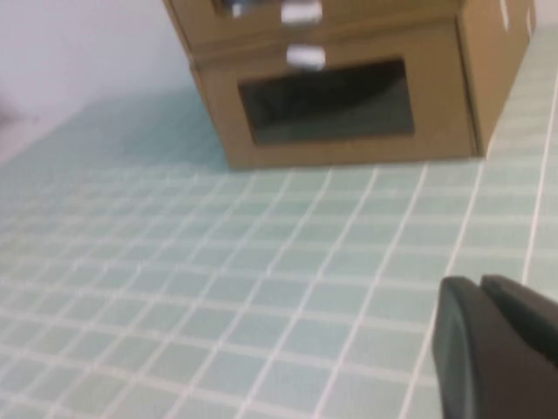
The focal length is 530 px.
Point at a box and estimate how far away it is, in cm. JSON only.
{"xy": [407, 91], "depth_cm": 46.4}
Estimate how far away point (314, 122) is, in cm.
53.5
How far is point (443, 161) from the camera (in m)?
0.495
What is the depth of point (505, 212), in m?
0.408
